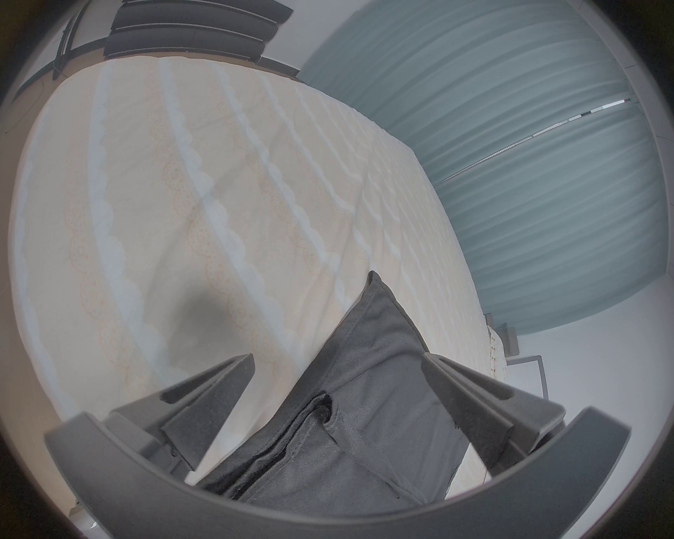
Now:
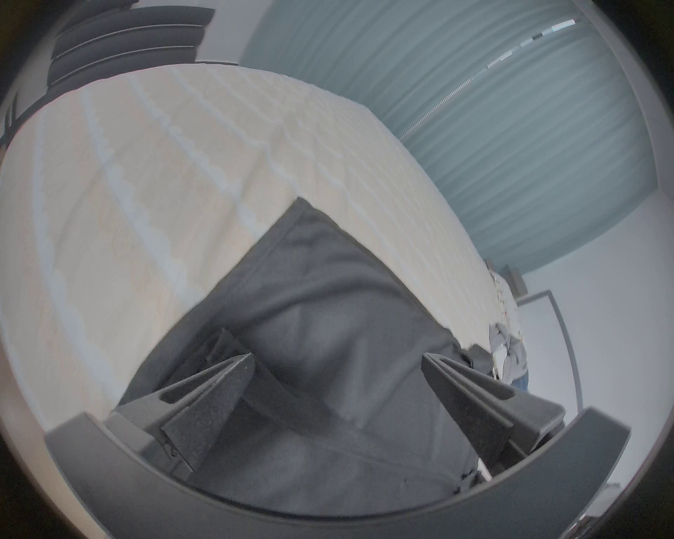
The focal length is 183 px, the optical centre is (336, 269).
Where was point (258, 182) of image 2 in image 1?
[346, 253]
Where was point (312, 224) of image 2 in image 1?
[381, 300]
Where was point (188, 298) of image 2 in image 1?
[299, 365]
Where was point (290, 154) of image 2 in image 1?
[366, 220]
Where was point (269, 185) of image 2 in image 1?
[353, 257]
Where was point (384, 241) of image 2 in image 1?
[419, 308]
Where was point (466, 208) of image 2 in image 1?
[480, 263]
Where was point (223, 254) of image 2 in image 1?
[323, 326]
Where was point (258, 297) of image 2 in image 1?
[346, 365]
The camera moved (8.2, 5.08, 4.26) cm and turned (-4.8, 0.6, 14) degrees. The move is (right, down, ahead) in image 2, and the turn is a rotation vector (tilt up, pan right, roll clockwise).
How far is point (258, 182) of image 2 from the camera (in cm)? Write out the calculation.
Same point in image 1: (346, 253)
Lens distortion: too large to triangulate
Estimated depth ≈ 16.8 cm
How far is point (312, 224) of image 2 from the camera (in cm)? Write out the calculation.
Same point in image 1: (381, 300)
Lens distortion: small
Corrected for the turn = (381, 300) rotated by (4.8, -0.6, -14) degrees = (383, 273)
Shift in x = 383 - 312 = 71 px
Pixels from centre = 383 - 336 = 47 px
Depth = (focal length * move right - pixels from centre * move ahead) / shift = (183 * 8.2 - 47 * 4.26) / 71 = (1500.6 - 200.22) / 71 = 1300.38 / 71 = 18.3 cm
